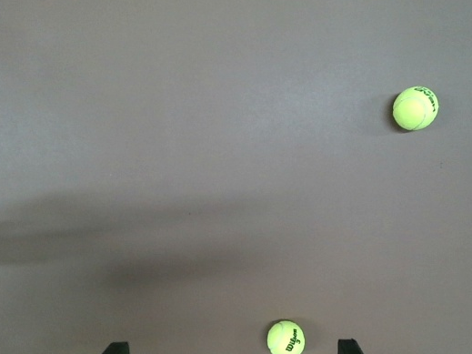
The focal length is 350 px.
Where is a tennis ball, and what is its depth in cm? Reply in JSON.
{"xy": [416, 106], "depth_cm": 53.9}
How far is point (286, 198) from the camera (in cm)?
62.3
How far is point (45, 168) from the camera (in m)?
0.618
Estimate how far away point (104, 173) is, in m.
0.619
